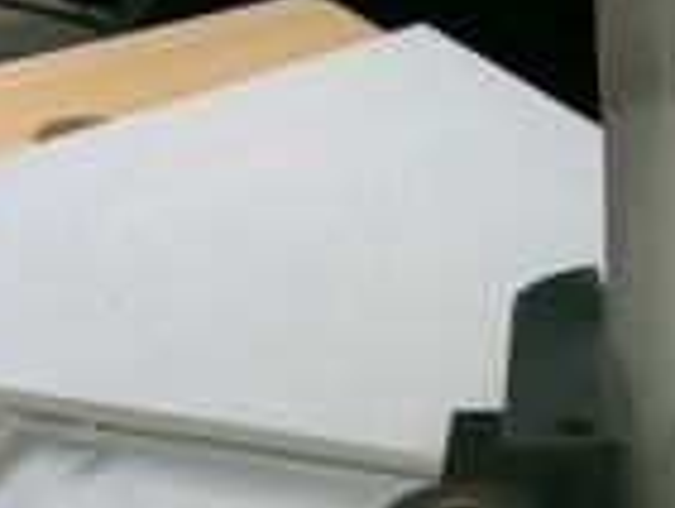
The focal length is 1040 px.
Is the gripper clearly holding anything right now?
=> No, nothing is clearly held by the dark gripper part at the lower right.
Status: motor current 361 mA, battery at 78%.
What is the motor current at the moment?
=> The motor current is 361 mA.
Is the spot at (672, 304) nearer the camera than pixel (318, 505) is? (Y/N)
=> Y
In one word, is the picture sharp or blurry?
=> Blurry
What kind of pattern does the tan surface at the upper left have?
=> It has a light wood-grain look.
